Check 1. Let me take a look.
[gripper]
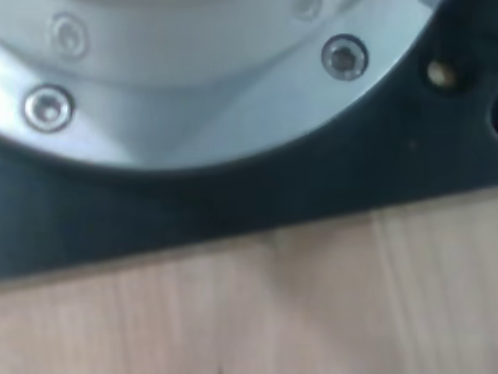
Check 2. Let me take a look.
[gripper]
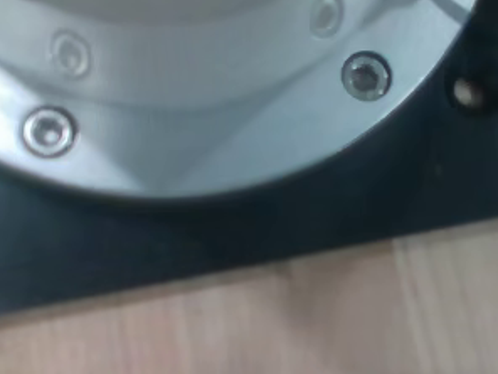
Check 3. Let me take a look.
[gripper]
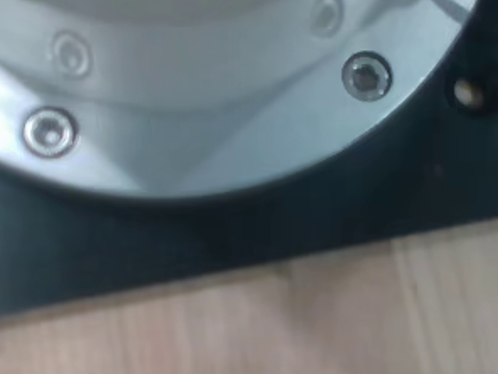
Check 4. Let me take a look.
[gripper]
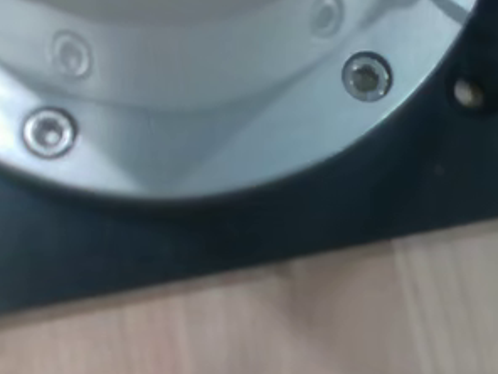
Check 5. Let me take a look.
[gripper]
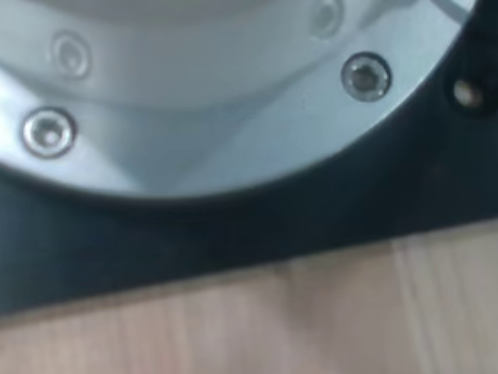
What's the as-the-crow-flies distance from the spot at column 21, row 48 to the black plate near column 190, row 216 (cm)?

5 centimetres or so.

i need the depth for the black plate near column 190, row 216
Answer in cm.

I'd estimate 17 centimetres.

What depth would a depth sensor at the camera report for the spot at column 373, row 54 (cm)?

Estimated at 14 centimetres.

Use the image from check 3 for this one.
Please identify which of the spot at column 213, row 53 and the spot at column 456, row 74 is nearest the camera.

the spot at column 213, row 53

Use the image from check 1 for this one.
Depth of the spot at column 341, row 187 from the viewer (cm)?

19 centimetres or so.

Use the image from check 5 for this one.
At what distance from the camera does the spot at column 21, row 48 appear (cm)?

The depth is 12 centimetres.

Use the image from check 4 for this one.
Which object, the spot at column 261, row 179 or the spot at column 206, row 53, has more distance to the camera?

Farther: the spot at column 261, row 179

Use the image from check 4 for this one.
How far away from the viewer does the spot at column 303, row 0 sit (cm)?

Estimated at 11 centimetres.

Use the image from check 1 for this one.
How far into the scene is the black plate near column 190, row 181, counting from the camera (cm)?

Close to 18 centimetres.

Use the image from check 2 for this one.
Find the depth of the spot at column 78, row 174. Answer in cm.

The depth is 17 centimetres.

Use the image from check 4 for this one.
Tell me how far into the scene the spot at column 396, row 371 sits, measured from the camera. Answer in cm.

Somewhere near 18 centimetres.

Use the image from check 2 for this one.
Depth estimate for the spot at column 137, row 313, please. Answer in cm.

Its depth is about 18 centimetres.

